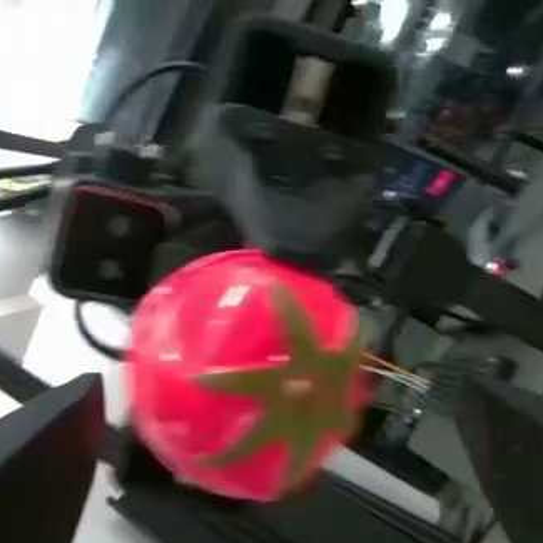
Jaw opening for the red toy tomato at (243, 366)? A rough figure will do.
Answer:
About 5 cm.
